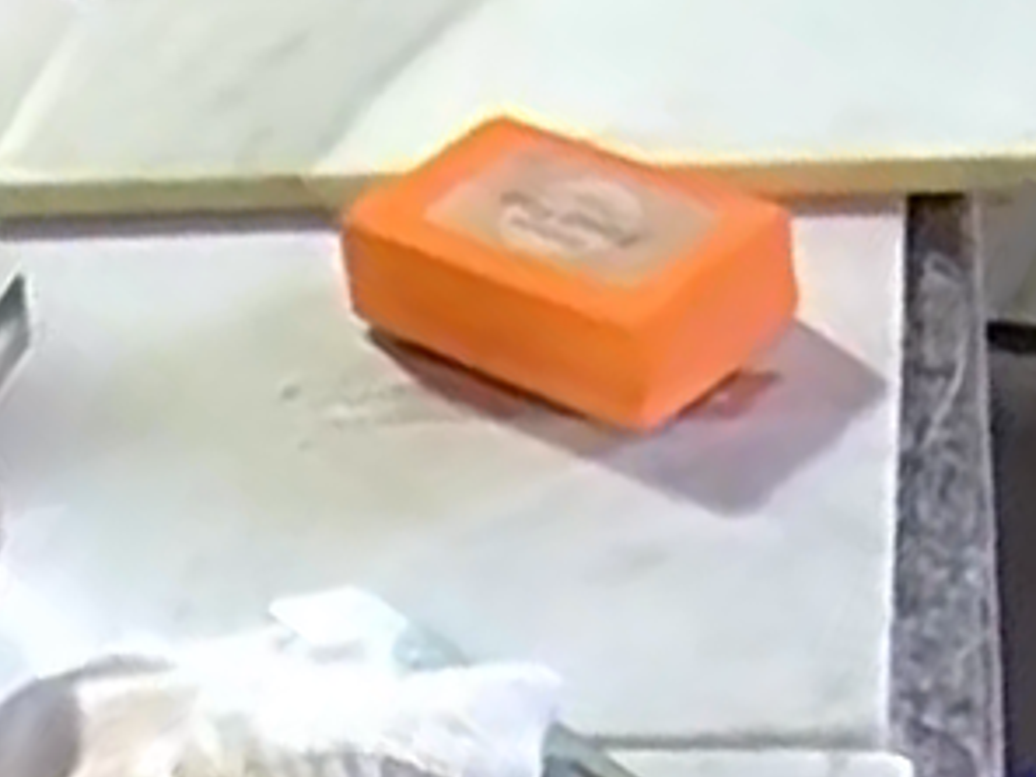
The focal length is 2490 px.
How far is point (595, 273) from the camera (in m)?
0.575
